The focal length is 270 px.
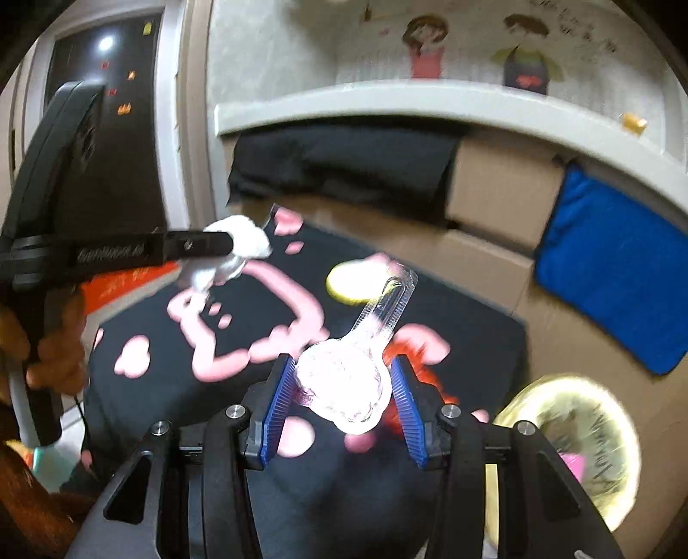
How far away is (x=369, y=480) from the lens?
0.633 ft

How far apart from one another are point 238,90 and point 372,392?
1029 millimetres

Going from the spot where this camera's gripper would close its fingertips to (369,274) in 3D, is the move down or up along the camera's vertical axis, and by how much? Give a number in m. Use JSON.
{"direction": "up", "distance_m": 0.066}

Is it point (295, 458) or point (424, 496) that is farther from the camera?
point (295, 458)

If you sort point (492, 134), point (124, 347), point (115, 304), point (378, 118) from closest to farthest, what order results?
point (492, 134) → point (124, 347) → point (378, 118) → point (115, 304)

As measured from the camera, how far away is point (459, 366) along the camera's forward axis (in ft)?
0.97

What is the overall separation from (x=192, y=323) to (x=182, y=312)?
4.6 centimetres

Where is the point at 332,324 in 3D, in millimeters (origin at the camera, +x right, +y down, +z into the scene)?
(-14, 46, 368)

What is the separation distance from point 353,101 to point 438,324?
396 mm

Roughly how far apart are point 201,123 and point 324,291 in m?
0.75

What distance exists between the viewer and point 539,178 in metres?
0.26

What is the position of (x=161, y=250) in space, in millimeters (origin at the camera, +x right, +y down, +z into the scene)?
(-83, -19, 100)

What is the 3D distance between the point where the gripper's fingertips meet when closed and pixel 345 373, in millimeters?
10

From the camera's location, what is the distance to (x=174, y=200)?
5.779 ft

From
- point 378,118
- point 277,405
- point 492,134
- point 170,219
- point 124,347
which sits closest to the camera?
point 277,405

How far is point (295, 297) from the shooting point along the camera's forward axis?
42.4 cm

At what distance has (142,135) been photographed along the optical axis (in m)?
1.34

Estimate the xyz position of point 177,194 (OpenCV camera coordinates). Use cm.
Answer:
(-135.2, -80.2, 175.3)

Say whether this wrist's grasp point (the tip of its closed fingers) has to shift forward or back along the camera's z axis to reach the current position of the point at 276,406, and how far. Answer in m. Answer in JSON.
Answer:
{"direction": "back", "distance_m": 0.044}

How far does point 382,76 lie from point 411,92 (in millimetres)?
781

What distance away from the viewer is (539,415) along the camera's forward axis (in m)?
0.21

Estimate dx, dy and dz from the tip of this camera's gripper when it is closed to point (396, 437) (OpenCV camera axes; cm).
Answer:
(5.2, 10.6, 9.9)

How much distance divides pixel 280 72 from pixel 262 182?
1.920 feet

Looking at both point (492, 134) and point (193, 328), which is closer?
point (492, 134)

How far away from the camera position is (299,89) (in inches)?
33.78

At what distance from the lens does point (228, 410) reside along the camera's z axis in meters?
0.08

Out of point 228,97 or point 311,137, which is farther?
point 228,97
